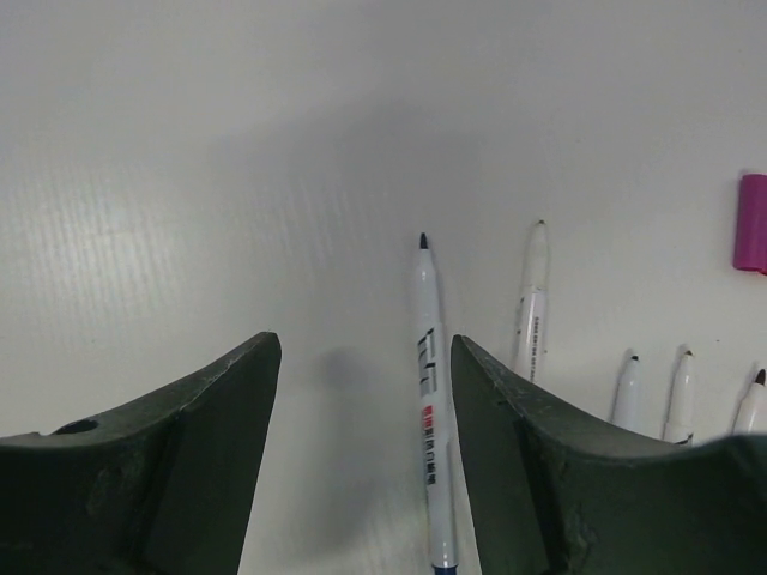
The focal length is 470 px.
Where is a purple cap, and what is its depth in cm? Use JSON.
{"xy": [749, 258], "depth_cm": 19.7}
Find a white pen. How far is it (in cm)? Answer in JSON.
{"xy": [433, 350], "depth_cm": 18.6}
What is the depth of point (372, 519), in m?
0.180
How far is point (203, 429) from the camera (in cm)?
8.8
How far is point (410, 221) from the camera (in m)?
0.191
